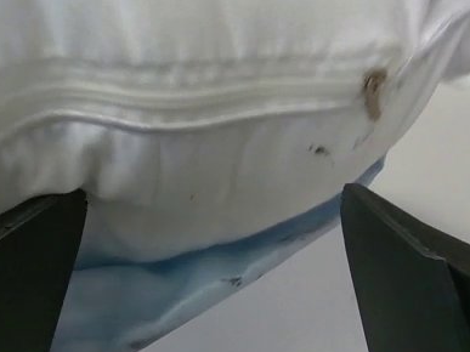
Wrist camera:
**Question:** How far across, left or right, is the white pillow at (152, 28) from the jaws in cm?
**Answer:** Left by 1.8 centimetres.

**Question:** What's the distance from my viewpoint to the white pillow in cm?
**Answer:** 14.4 centimetres.

